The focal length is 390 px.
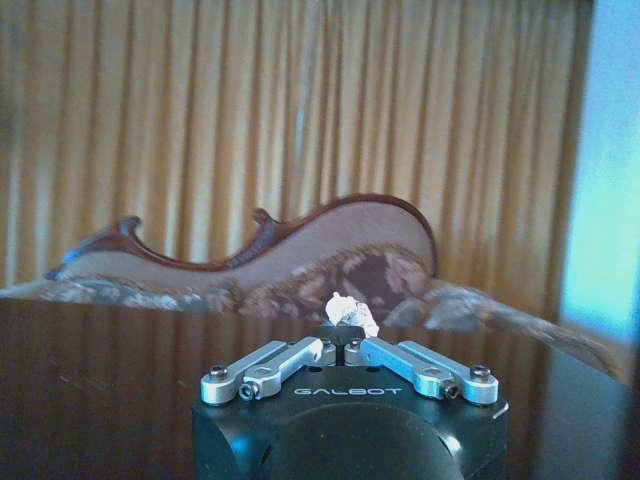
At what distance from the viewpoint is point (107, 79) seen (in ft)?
7.061

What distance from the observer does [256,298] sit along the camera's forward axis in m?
1.475

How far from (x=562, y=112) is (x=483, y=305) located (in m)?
1.724

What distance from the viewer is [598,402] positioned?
1.201 feet

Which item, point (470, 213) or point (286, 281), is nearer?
point (286, 281)

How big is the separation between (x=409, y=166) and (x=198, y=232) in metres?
1.285

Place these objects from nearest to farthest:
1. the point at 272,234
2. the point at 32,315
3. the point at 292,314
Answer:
the point at 32,315, the point at 292,314, the point at 272,234

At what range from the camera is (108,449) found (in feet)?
0.787

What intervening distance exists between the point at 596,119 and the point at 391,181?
3.345 ft

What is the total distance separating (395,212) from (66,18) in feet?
6.790

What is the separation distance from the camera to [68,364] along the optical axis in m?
0.348

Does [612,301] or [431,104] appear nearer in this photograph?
[612,301]

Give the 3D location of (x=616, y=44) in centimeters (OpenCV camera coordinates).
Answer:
(133.4, -87.8, 172.2)

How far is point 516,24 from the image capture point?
227.5 centimetres

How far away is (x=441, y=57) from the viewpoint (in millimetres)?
2263

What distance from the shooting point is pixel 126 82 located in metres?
2.159

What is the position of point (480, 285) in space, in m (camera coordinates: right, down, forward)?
(0.979, 0.256, 2.312)

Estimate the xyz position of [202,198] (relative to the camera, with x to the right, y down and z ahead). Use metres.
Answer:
(-0.641, -0.250, 2.218)

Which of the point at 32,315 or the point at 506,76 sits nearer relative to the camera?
the point at 32,315

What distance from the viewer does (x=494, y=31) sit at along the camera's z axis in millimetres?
2269

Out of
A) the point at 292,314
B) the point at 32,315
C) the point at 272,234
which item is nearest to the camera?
the point at 32,315

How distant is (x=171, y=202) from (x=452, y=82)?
69.49 inches

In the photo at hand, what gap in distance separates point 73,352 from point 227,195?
6.286 ft
